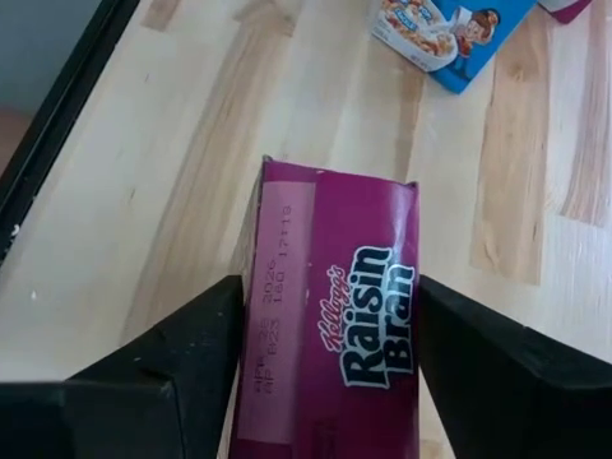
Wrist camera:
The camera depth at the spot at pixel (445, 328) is 0.086m.
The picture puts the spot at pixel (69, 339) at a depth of 0.189m.
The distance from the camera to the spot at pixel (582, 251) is 0.247m.
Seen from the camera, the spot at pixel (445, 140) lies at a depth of 0.256m.
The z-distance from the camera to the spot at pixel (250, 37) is 0.257m.
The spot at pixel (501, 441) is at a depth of 0.069m.
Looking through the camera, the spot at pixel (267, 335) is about 0.085m away.
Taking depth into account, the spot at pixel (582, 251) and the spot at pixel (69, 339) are 0.281m apart.
